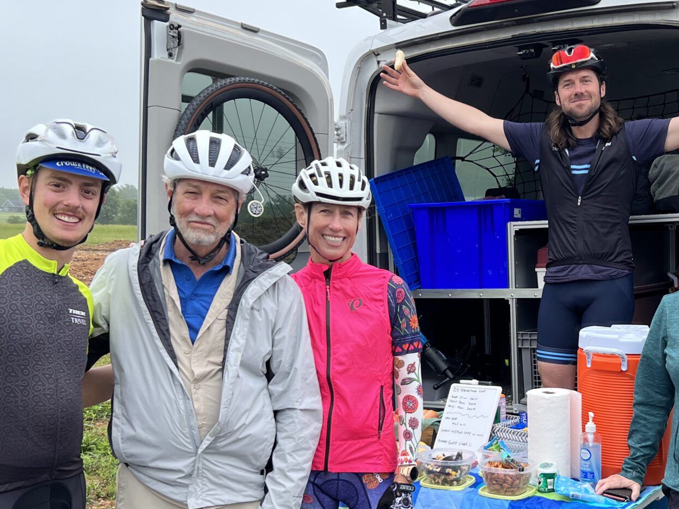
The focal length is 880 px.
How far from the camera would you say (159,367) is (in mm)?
2587

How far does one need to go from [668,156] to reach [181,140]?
155 inches

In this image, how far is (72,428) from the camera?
8.10 ft

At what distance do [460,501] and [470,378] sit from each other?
1908 mm

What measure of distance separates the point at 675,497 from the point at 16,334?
2.06 meters

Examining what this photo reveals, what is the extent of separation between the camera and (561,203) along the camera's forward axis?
12.7ft

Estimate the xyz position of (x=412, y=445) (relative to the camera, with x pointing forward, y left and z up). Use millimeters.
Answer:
(2825, -236, -619)

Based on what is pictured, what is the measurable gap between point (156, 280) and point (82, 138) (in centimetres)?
43

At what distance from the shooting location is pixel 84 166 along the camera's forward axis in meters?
2.52

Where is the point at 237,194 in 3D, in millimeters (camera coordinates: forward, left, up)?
(2714, 294, 175)

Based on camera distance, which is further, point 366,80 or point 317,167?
point 366,80

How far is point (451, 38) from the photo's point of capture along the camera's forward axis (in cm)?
440

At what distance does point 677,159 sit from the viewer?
18.2 ft

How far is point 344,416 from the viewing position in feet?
9.07

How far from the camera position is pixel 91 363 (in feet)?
8.85

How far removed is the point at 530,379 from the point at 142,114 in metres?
2.19

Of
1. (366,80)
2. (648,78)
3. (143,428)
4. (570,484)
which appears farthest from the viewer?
(648,78)

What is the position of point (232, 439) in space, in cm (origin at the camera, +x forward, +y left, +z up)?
(258, 30, -54)

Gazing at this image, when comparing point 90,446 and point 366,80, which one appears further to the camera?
point 90,446

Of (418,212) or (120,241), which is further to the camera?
(120,241)

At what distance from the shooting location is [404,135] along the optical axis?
5.03 meters

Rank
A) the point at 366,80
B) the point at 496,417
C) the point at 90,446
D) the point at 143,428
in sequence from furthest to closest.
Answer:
the point at 90,446 > the point at 366,80 > the point at 496,417 > the point at 143,428

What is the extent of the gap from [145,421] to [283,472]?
417 mm
